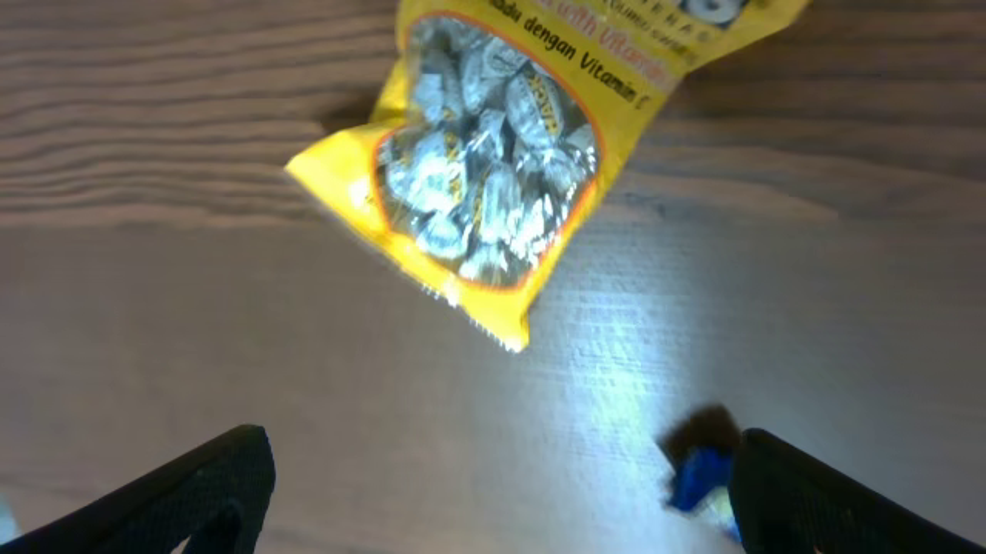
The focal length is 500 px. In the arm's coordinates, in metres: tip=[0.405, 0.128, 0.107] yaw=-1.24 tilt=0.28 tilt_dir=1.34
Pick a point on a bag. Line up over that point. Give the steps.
Bag: at (467, 182)
Where the gripper would land: (563, 278)
Gap right in the image ~ -0.029 m
Gap up in the image ~ 0.041 m
Image right, in the arm's axes = (cos(yaw), sin(yaw)) = (cos(-1.24), sin(-1.24)) = (0.325, -0.946)
Image up, in the arm's axes = (-sin(yaw), cos(yaw)) = (0.946, 0.325)
Move = gap right * image right + gap up * image up = -0.029 * (0.325, -0.946) + 0.041 * (0.946, 0.325) = (0.029, 0.041) m
Target = tip + move = (0.405, 0.128) + (0.029, 0.041) = (0.434, 0.169) m
Length of the move = sqrt(0.029**2 + 0.041**2) = 0.050 m
Already lined up (within 0.02 m)? 0.050 >= 0.02, so no
